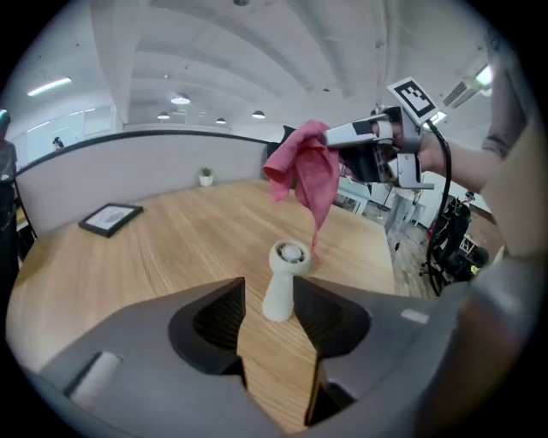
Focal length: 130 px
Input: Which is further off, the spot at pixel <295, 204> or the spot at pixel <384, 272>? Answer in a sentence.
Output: Of the spot at pixel <295, 204> and the spot at pixel <384, 272>, the one farther from the camera is the spot at pixel <295, 204>.
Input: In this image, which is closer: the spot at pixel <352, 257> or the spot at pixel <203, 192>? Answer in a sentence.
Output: Looking at the spot at pixel <352, 257> and the spot at pixel <203, 192>, the camera sits closer to the spot at pixel <352, 257>.
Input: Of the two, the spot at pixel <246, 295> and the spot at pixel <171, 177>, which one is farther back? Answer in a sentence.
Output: Comparing how far the spot at pixel <246, 295> and the spot at pixel <171, 177> are from the camera, the farther is the spot at pixel <171, 177>.
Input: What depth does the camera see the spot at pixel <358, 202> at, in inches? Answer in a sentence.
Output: The spot at pixel <358, 202> lies at roughly 42.8 inches from the camera.
